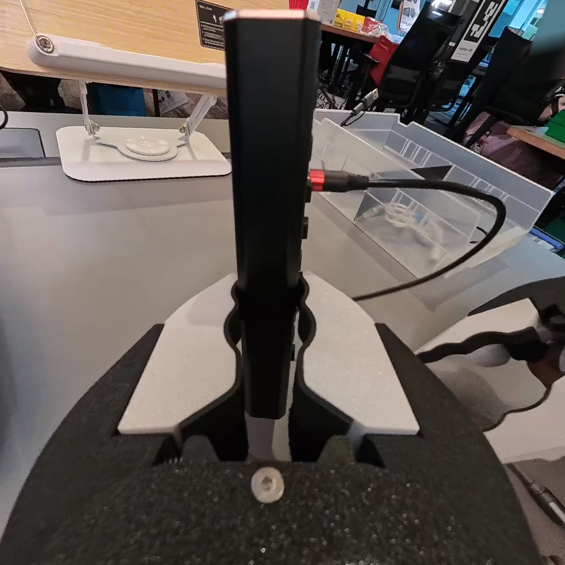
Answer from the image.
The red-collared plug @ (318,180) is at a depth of 10 cm.
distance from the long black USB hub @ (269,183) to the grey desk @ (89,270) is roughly 24 cm
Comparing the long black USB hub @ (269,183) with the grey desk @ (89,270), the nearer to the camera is the long black USB hub.
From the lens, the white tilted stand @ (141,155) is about 40 cm away.
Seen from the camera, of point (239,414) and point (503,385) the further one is point (503,385).
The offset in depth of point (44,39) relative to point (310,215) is -18 cm.
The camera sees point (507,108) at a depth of 160 cm.
